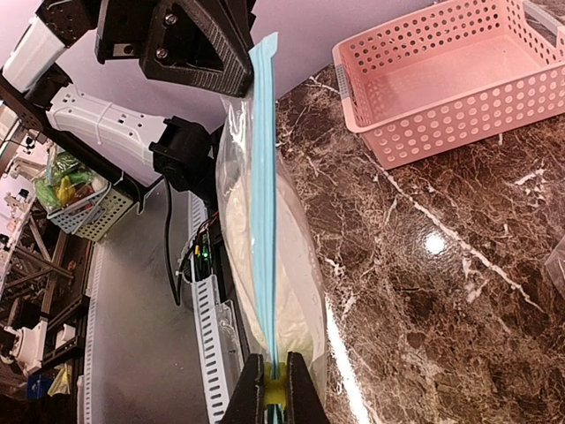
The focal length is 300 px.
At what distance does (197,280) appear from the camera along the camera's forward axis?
1.435ft

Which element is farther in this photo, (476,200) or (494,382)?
(476,200)

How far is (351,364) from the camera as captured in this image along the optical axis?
258 mm

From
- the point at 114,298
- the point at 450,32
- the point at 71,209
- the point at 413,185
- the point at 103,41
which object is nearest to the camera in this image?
the point at 103,41

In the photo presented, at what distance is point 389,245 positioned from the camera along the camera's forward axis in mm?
299

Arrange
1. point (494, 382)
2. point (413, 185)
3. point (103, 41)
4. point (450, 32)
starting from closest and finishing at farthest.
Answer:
point (103, 41)
point (494, 382)
point (413, 185)
point (450, 32)

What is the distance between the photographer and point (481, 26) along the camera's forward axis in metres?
0.324

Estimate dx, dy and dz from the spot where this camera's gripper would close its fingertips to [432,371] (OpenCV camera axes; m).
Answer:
(0.136, 0.085, 0.119)

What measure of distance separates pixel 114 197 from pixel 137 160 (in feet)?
0.379

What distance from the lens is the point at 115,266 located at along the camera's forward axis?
62.4cm

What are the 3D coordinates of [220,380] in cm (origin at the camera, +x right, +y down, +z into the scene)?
(-6.5, 20.3, 32.6)

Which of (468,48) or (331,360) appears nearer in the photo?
(331,360)

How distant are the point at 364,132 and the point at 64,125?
1.368ft

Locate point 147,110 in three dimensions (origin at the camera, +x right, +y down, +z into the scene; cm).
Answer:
(-27.3, -21.9, 59.0)

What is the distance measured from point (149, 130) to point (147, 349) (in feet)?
1.109

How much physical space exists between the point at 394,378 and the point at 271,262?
8.46 inches

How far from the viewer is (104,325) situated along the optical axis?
53.6cm

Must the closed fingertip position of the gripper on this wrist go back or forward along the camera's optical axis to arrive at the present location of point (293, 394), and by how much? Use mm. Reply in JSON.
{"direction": "back", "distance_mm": 26}

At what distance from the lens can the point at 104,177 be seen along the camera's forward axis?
641 mm

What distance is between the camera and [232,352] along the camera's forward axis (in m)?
0.336

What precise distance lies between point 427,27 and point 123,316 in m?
0.718

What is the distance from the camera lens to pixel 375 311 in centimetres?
27.3

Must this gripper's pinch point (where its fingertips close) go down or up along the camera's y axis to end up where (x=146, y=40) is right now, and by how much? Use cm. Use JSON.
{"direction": "up", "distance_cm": 15.3}

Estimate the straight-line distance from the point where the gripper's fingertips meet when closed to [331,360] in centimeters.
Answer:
20.8

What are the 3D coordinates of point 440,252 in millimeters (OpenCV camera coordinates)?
(161, 39, 262)

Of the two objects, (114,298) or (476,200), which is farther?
(114,298)

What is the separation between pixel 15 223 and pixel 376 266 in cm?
384.4
